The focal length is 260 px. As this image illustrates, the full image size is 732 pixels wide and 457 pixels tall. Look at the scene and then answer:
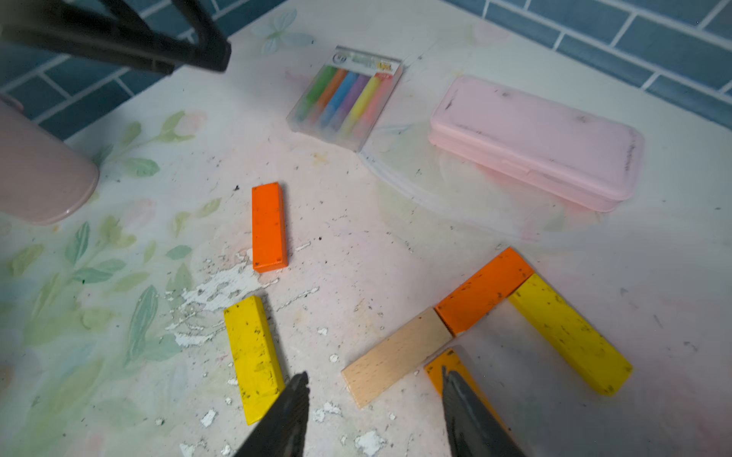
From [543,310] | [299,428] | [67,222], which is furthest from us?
[67,222]

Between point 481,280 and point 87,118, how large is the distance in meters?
0.577

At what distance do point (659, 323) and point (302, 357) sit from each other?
303mm

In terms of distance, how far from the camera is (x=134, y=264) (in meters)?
0.272

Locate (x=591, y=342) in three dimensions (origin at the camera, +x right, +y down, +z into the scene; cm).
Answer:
(17.4, 7.7, 20.1)

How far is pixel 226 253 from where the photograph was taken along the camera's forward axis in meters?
0.270

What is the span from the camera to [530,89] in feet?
1.084

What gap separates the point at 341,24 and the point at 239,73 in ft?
0.587

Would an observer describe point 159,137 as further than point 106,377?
Yes

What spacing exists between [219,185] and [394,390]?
282 mm

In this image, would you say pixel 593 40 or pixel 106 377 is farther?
pixel 593 40

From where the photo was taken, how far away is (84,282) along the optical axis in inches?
10.53

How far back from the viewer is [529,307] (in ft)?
0.702

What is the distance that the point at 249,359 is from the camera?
213mm

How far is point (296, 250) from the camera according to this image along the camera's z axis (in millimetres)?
266

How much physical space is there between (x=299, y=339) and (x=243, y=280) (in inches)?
3.24

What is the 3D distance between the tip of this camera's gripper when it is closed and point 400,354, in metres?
0.120

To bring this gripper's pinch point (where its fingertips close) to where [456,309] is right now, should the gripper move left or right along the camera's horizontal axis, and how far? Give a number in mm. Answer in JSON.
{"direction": "right", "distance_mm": 72}

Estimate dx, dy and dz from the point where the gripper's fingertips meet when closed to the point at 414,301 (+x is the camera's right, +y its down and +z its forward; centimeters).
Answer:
(4.1, 0.5, 14.2)

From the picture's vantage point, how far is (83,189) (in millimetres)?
306

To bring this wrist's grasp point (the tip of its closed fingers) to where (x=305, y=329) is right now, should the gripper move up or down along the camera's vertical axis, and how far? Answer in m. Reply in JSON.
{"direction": "down", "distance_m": 0.028}

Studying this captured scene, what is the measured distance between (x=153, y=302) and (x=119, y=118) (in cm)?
28.5

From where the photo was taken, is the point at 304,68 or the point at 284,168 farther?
the point at 304,68

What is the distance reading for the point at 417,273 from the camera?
24.7 centimetres

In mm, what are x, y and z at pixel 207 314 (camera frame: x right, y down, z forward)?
(-155, 69, 246)

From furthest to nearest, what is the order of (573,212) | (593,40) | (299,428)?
(593,40) → (573,212) → (299,428)

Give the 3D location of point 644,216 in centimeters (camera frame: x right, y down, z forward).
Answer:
(27.1, -1.9, 25.3)
